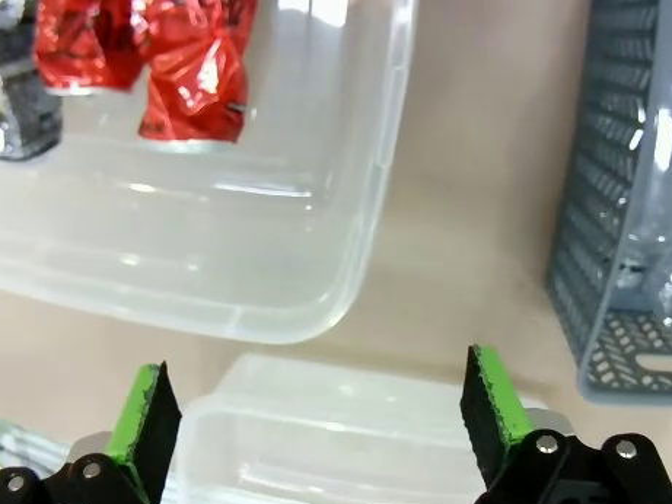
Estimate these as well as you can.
> how much behind point (207, 163) is point (454, 370)
Measure in metres. Round it. Return JSON.
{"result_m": 0.09}
> how much behind point (576, 159) is point (318, 488)
Measure in metres. Round it. Return JSON.
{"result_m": 0.16}
> how much behind point (647, 21) is point (89, 136)
Measure in metres. Round it. Return JSON.
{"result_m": 0.12}
> From the camera, how far is the basket at (595, 175) in metres? Round it. Return JSON.
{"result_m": 0.31}
> Please report the distance between the lens and point (518, 95). Measure in metres. Round it. Return JSON.
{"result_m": 0.36}
> how far apart the basket at (595, 175) and point (207, 163)
Measure in metres. Round it. Return JSON.
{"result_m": 0.26}
